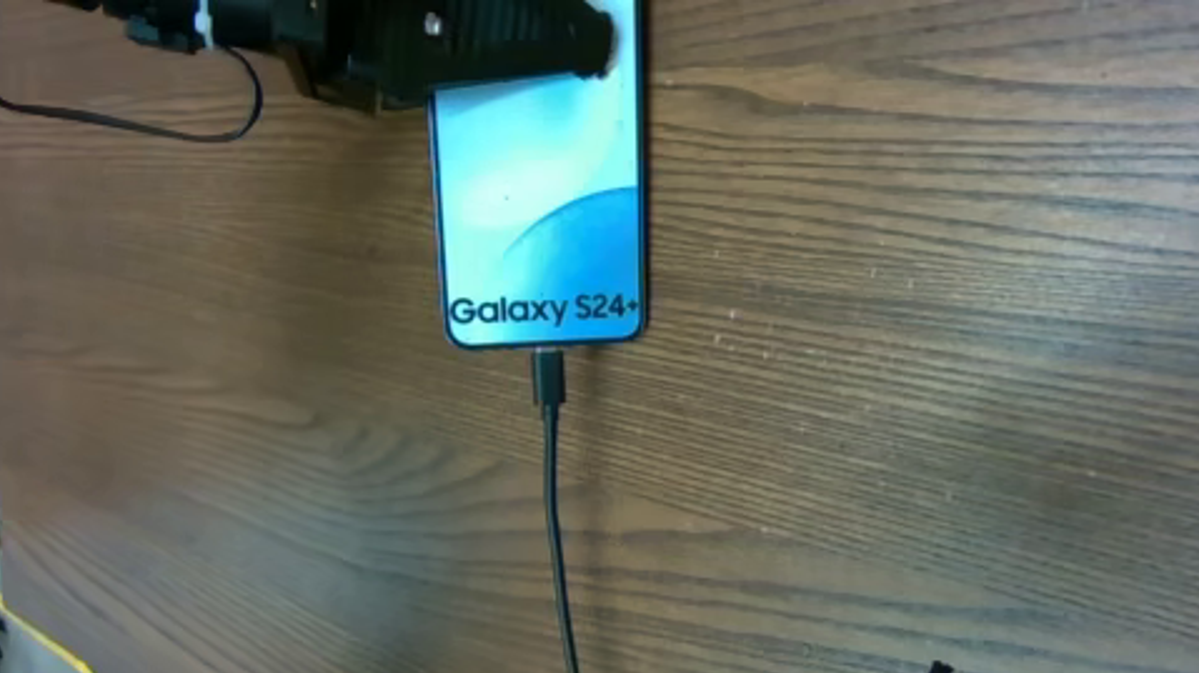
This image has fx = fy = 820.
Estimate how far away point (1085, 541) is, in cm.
24.6
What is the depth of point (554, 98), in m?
0.289
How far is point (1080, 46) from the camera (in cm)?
22.7
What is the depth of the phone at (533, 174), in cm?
29.6
